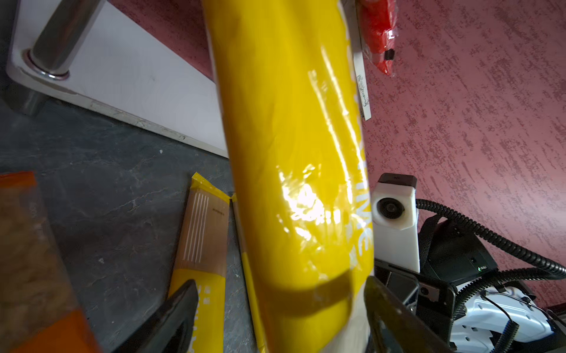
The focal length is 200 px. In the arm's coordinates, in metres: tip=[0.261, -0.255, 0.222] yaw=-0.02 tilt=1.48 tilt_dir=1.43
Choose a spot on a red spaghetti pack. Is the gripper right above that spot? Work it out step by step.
Red spaghetti pack: at (378, 16)
Going straight down, the gripper lands at: (279, 290)
Gap right in the image ≈ -0.024 m (measured parallel to the ground, though from here the point appears right of the landing spot)
Gap up in the image ≈ 0.208 m
Image right, in the arm's axes = (cos(yaw), sin(yaw)) = (cos(-0.02), sin(-0.02)) = (1.000, -0.020)
Image up, in the arm's axes = (-sin(yaw), cos(yaw)) = (0.020, 1.000)
Move = gap right * image right + gap up * image up = -0.024 * (1.000, -0.020) + 0.208 * (0.020, 1.000) = (-0.020, 0.208) m
Goal = tip + move = (0.261, -0.255) + (-0.020, 0.208) = (0.241, -0.047) m
Distance to move = sqrt((-0.020)^2 + 0.208^2) = 0.209 m
Lined up (within 0.02 m)? 0.209 >= 0.02, so no
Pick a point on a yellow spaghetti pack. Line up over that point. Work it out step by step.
Yellow spaghetti pack: at (286, 77)
Going straight down, the gripper lands at: (279, 290)
Gap right in the image ≈ -0.066 m (measured parallel to the ground, though from here the point appears right of the landing spot)
Gap up in the image ≈ 0.022 m
Image right, in the arm's axes = (cos(yaw), sin(yaw)) = (cos(-0.02), sin(-0.02)) = (1.000, -0.020)
Image up, in the arm's axes = (-sin(yaw), cos(yaw)) = (0.020, 1.000)
Move = gap right * image right + gap up * image up = -0.066 * (1.000, -0.020) + 0.022 * (0.020, 1.000) = (-0.066, 0.023) m
Goal = tip + move = (0.261, -0.255) + (-0.066, 0.023) = (0.195, -0.232) m
Distance to move = sqrt((-0.066)^2 + 0.023^2) = 0.070 m
Already lined up (within 0.02 m)? 0.070 >= 0.02, so no
